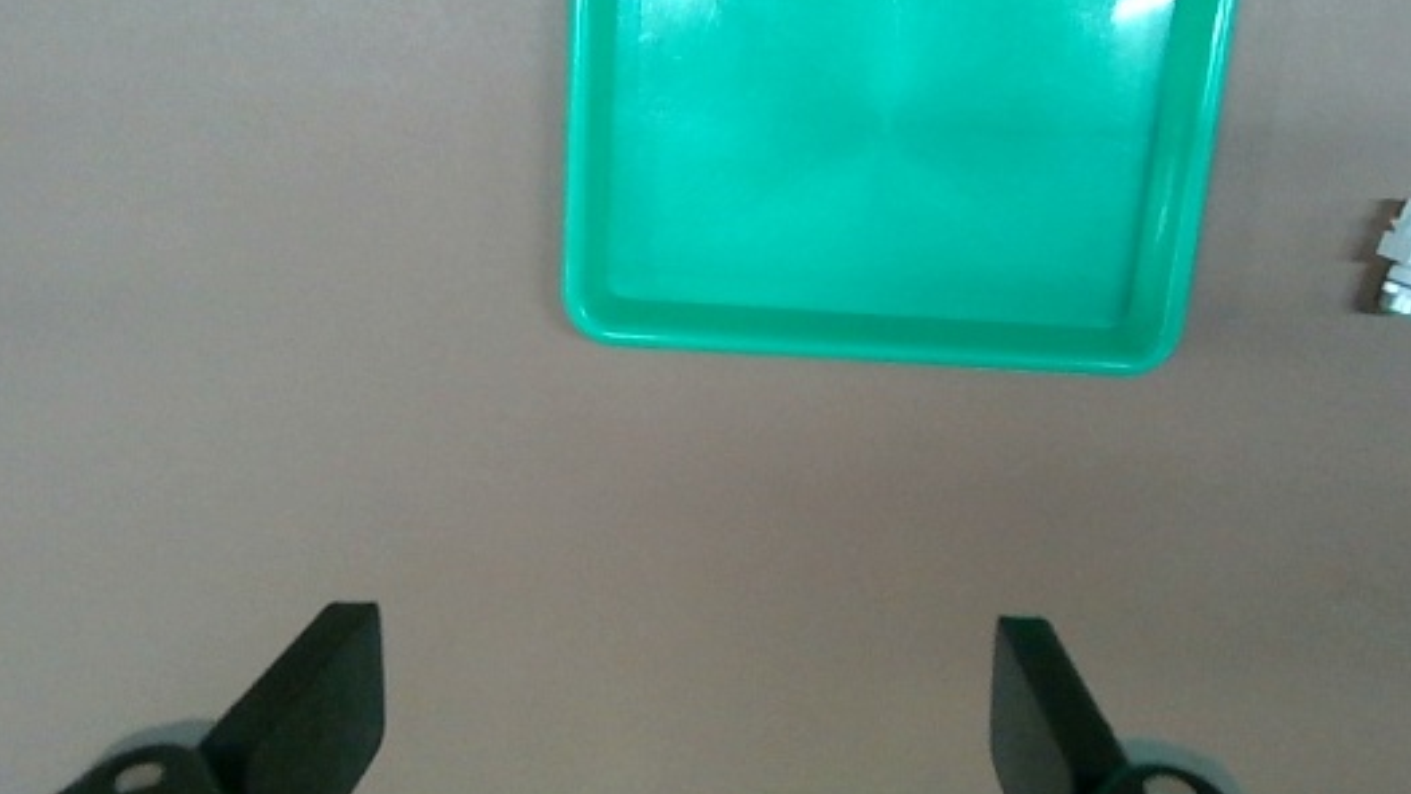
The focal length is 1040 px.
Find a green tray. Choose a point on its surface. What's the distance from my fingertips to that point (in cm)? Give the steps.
Where the fingertips would meet: at (689, 675), depth ~ 16.4 cm
Green tray: at (894, 111), depth ~ 55.9 cm
Forward = object depth - fingertip depth = 55.9 - 16.4 = 39.5 cm
Right of the fingertips ~ 8.6 cm
Down from the fingertips ~ -15.4 cm
Straight-line distance = sqrt(forward**2 + right**2 + down**2) = sqrt(39.5**2 + 8.6**2 + (-15.4)**2) = 43.3 cm
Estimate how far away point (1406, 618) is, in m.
0.640
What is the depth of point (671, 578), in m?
0.625
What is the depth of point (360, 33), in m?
0.545
